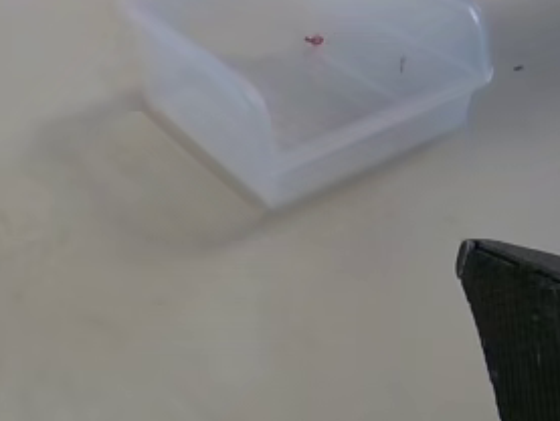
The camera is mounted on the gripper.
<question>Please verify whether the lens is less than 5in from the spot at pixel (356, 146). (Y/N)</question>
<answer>N</answer>
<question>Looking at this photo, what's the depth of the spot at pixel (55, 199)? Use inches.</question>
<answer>11.2in, roughly.</answer>
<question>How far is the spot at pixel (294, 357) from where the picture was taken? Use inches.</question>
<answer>8.8in from the camera.</answer>
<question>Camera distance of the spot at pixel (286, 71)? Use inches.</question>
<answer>Estimated at 13.7in.</answer>
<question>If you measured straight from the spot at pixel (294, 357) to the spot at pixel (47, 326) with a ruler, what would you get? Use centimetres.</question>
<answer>Roughly 7.4cm in a straight line.</answer>
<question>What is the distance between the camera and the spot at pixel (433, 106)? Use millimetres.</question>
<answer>That's 306mm.</answer>
